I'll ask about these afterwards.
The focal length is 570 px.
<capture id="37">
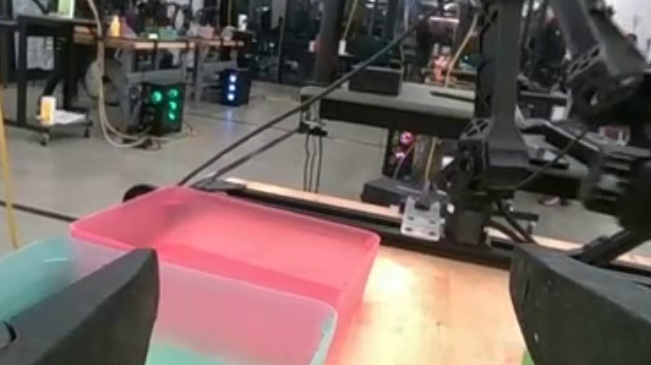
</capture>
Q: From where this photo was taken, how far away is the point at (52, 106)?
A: 414.5 cm
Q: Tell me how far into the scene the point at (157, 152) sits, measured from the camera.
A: 416.6 cm
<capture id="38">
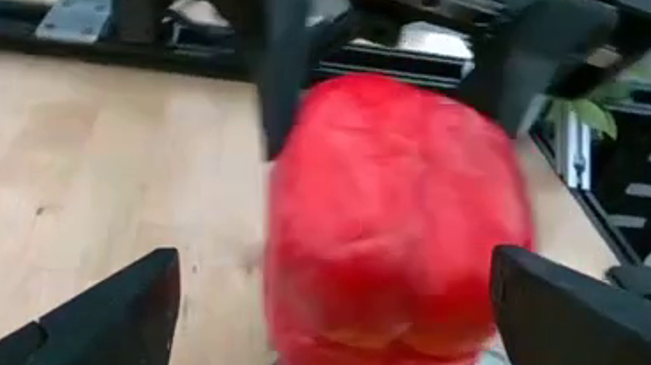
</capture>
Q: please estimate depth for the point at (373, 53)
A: 54.5 cm
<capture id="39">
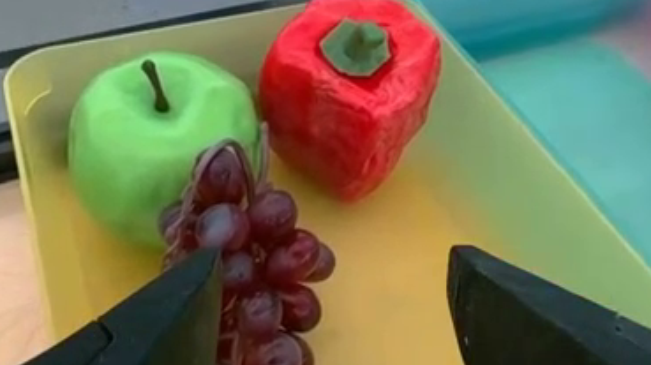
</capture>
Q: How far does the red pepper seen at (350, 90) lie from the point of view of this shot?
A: 22.2 cm
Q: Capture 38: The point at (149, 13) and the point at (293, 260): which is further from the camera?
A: the point at (149, 13)
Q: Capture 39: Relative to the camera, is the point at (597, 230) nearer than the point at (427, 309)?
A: yes
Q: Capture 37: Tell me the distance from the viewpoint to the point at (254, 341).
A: 44.2 cm
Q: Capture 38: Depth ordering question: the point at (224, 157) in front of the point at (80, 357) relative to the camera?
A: no
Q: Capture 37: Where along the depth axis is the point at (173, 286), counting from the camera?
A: 44.9 cm
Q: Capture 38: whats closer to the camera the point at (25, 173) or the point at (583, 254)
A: the point at (25, 173)
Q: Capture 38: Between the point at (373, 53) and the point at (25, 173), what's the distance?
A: 32.8 cm
